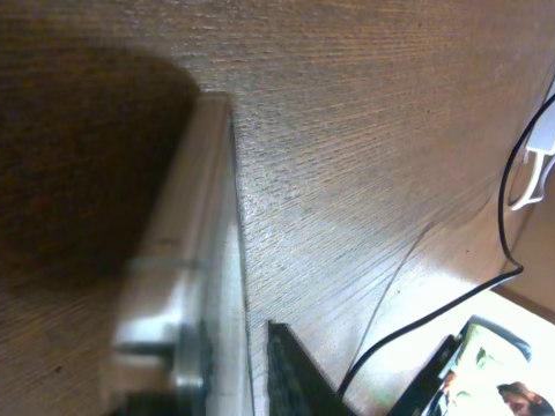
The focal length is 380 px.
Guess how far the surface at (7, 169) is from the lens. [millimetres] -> Maybe 67 mm.
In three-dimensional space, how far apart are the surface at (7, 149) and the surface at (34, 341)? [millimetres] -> My estimate is 47 mm.
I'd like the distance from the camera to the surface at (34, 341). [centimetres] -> It's 8.4 cm away.
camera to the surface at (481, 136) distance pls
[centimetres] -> I'd estimate 29.6 cm.
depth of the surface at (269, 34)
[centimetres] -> Depth: 10.4 cm.
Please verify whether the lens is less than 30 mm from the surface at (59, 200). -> no
